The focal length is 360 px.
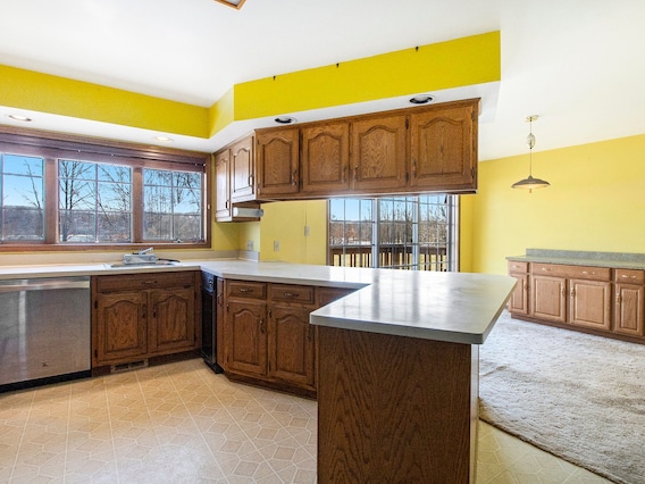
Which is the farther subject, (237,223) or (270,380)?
(237,223)

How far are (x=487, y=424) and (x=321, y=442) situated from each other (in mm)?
1438

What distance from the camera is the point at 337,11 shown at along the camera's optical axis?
200 centimetres

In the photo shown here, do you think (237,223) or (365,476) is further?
(237,223)

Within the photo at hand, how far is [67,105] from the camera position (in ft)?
9.47

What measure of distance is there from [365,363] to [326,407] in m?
0.25

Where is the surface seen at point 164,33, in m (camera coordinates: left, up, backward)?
(1.00, 1.32, -2.27)

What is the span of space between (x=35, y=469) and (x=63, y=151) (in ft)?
8.84

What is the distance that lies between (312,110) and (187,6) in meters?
1.03

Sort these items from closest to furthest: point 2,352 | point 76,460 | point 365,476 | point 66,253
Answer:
point 365,476 < point 76,460 < point 2,352 < point 66,253

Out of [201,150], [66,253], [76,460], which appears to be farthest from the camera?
[201,150]

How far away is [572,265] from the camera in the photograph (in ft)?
13.9

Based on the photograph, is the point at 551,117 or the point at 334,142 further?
the point at 551,117

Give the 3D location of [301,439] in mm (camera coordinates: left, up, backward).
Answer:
(120, -1146, -2079)

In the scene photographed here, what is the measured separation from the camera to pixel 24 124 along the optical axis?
3106mm

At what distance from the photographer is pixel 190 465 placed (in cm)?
184

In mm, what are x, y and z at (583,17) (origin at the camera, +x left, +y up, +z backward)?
(-1466, 1261, -1981)

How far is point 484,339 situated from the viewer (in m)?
1.13

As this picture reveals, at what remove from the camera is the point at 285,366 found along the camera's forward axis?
103 inches

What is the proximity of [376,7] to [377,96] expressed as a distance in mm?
589

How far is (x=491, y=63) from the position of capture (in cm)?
215

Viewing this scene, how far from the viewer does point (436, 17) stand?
2.03 m

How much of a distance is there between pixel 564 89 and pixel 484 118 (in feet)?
2.45
